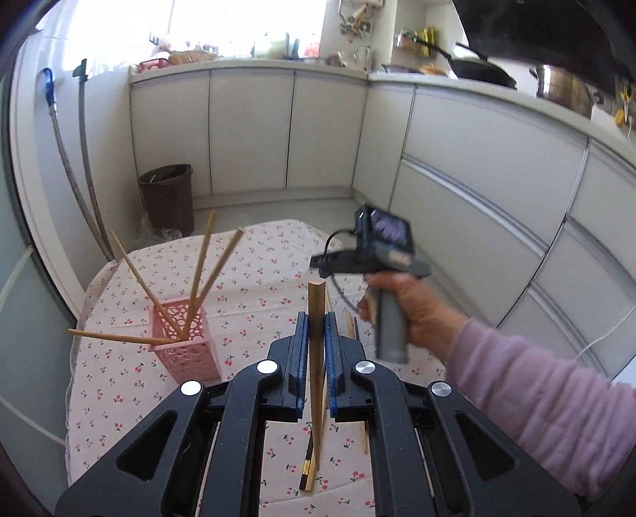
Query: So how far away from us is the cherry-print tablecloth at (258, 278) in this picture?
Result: About 17.9in.
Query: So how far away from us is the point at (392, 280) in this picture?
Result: About 10.4in.
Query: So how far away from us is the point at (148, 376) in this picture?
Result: About 10.5in.
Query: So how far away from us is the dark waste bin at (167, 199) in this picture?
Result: About 32.5in.
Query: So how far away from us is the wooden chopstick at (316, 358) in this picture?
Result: About 4.6in.
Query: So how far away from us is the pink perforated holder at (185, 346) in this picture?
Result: About 9.0in.
